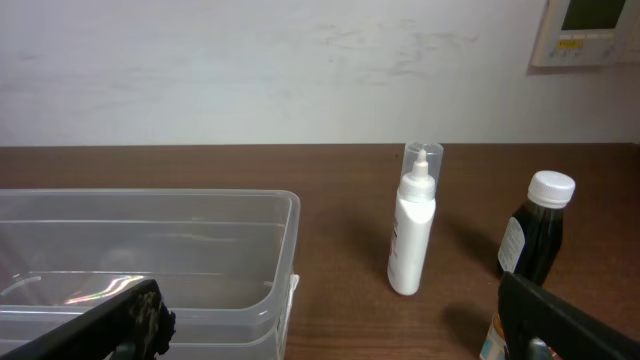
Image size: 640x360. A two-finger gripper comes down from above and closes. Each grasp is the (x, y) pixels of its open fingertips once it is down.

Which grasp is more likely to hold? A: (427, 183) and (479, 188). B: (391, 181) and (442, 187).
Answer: B

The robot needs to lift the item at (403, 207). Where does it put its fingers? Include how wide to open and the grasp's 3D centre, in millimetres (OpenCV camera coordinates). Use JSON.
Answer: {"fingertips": [[390, 173], [448, 181]], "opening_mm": 50, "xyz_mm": [89, -2, 284]}

